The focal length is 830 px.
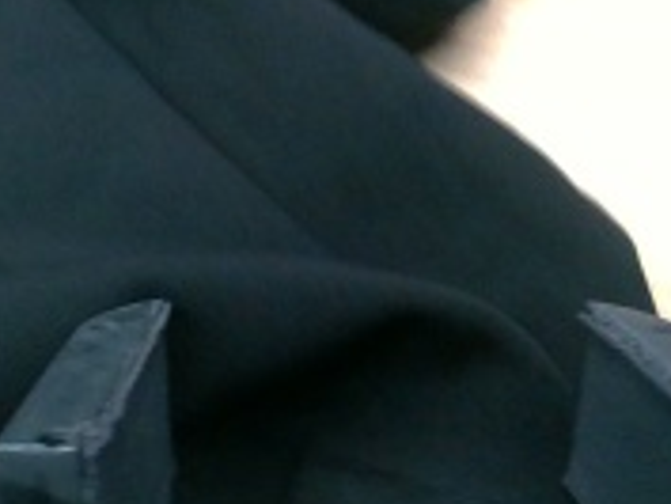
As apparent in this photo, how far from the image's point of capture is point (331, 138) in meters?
0.164

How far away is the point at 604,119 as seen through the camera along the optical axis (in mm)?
186

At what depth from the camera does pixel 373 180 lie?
0.162m

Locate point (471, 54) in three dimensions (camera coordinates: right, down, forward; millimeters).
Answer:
(32, -47, 202)

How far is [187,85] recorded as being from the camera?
17.2cm

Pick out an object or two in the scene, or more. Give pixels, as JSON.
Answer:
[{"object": "dark fabric", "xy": [392, 422]}]

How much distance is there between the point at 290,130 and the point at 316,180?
0.012 m

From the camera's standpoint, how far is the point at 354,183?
0.162 metres

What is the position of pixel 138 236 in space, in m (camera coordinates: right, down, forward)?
(-0.039, -0.003, 0.160)

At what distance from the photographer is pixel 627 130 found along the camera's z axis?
184 mm

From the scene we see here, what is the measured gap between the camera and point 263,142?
166 mm

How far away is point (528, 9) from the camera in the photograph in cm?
20.8
